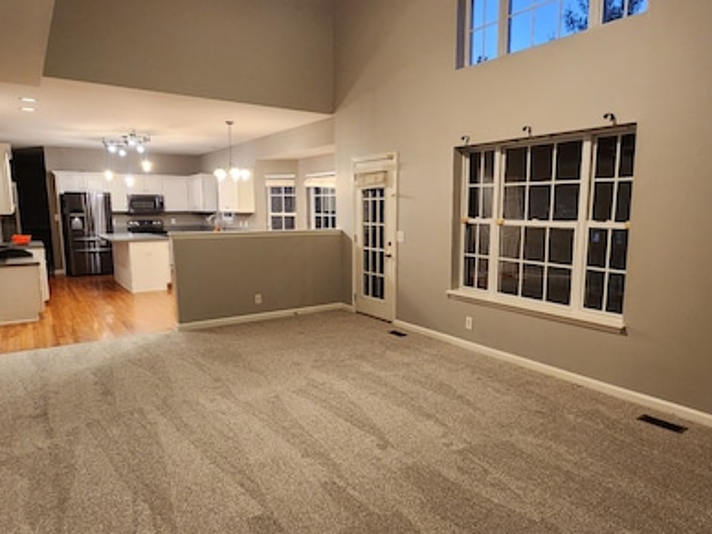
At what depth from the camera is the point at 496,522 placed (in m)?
2.23

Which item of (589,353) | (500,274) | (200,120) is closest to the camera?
(589,353)

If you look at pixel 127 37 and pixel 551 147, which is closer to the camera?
pixel 551 147

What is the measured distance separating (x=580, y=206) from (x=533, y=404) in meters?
1.62

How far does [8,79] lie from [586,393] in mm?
5637

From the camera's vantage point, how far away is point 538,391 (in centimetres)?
377

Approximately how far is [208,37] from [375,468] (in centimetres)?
495

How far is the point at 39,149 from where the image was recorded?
398 inches

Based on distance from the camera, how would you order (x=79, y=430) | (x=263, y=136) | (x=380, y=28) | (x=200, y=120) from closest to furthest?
(x=79, y=430)
(x=380, y=28)
(x=200, y=120)
(x=263, y=136)

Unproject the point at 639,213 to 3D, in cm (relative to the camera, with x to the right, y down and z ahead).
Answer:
(201, -37, 344)

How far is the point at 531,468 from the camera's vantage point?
2.68m

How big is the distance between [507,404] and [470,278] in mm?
1731

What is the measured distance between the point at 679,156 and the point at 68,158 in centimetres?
1026

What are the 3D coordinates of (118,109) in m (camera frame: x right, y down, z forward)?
(-2.87, -1.91, 6.18)

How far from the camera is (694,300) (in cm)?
318

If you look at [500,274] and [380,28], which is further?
[380,28]

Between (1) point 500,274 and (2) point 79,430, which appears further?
(1) point 500,274

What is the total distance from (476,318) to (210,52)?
408 cm

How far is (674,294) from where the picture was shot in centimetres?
328

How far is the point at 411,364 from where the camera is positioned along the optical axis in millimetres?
4473

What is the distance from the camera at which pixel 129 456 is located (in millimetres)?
2885

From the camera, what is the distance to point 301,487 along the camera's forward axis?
254cm

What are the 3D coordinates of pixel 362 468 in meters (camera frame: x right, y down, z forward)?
(0.04, 1.12, 2.71)
